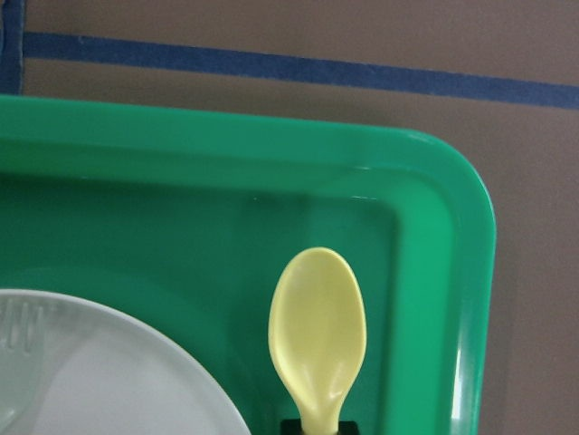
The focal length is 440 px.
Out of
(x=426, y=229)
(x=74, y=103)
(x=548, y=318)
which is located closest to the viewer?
(x=74, y=103)

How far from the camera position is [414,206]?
16.8 cm

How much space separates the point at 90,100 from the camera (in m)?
0.170

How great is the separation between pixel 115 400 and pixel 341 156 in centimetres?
12.6

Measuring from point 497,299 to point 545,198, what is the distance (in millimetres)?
47

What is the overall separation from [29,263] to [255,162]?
10.1 centimetres

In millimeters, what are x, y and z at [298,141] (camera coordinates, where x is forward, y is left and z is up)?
(144, 10, 24)

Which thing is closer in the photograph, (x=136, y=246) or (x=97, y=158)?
(x=97, y=158)

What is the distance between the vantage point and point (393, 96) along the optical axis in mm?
178

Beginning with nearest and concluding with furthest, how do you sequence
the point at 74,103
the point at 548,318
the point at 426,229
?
the point at 74,103 < the point at 426,229 < the point at 548,318

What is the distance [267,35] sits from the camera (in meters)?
0.174

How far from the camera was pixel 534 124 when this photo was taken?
0.601 ft

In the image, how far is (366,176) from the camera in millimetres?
155

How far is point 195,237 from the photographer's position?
0.174 meters

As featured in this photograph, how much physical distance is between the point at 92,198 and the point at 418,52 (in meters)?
0.141

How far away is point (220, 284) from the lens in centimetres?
17.5

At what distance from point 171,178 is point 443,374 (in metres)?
0.123

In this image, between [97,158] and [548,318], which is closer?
[97,158]

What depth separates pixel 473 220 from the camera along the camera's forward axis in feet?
0.490

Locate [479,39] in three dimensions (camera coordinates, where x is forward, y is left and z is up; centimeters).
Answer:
(18.0, -6.1, 7.3)

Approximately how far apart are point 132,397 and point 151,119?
0.345 feet

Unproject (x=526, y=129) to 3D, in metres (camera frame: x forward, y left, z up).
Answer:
(0.183, -0.082, 0.037)
